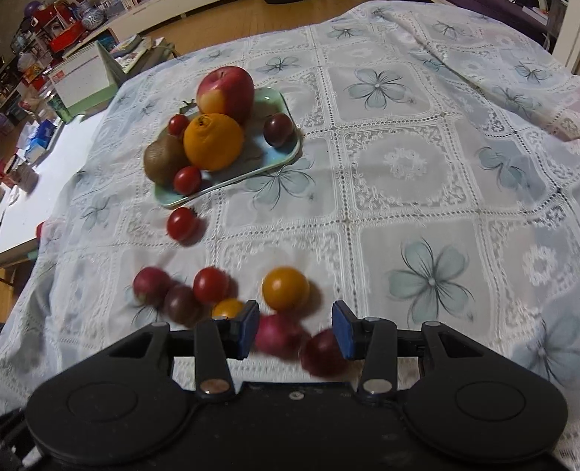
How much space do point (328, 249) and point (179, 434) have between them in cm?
21.3

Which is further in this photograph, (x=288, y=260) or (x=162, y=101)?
(x=162, y=101)

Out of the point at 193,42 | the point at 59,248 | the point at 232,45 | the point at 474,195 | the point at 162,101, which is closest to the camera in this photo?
the point at 474,195

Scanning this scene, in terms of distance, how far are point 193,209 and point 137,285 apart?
10.8 cm

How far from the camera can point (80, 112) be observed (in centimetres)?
71.7

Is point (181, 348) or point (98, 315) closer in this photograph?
point (181, 348)

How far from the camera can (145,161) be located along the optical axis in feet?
0.997

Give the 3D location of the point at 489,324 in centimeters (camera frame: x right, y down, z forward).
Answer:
(17.6, 7.8, 18.9)

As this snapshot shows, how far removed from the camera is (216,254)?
0.896 ft

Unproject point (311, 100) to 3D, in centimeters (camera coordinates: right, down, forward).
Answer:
(2.8, -17.6, 33.1)

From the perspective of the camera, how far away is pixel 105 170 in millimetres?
378

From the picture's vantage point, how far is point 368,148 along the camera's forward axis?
0.283m

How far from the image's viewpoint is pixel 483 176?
242mm

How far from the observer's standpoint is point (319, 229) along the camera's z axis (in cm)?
25.5

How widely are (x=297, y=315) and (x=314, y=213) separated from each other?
0.319ft

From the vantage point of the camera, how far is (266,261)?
25.4cm

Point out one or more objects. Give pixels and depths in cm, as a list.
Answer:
- dark red fruit (321,354): 18.5 cm
- pink radish (278,335): 19.6 cm

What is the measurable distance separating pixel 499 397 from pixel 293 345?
172 mm
